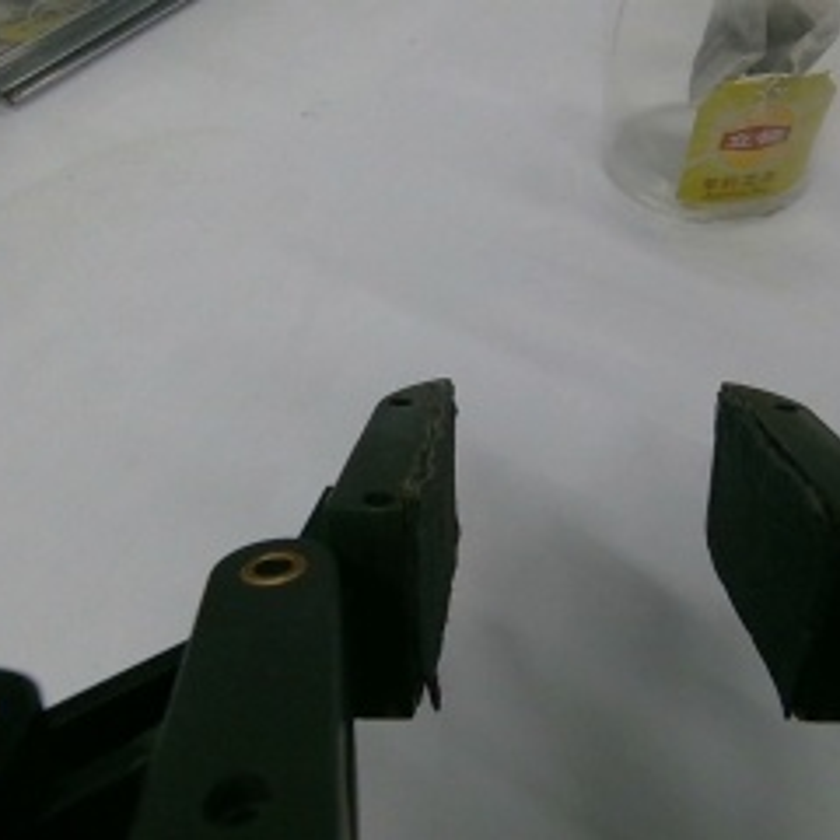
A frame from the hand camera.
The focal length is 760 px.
[request] For my lab report, what is the width of the yellow tag at [757, 117]? Report lengths in metres.
[reply] 0.026
[request] How much distance separates the camera from the yellow tag at [757, 117]? Report lengths in metres.
[reply] 0.148
